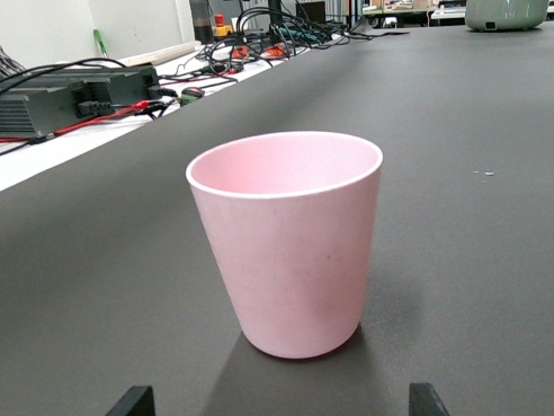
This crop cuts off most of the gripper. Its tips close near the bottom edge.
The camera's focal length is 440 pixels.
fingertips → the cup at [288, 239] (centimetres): 6.7
